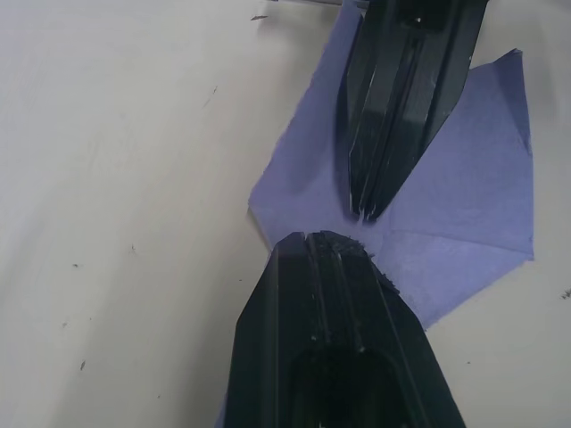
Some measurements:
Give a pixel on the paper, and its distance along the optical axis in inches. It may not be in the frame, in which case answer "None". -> (x=464, y=195), 4.2 inches
